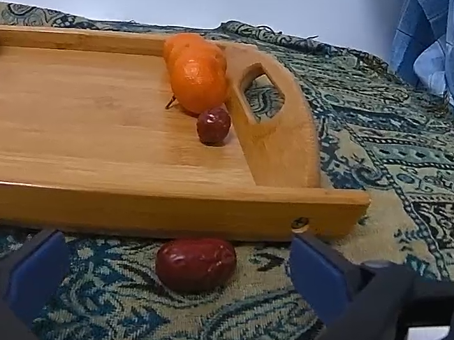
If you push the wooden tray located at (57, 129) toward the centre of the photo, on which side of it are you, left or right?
left
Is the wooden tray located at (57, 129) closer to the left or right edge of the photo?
left
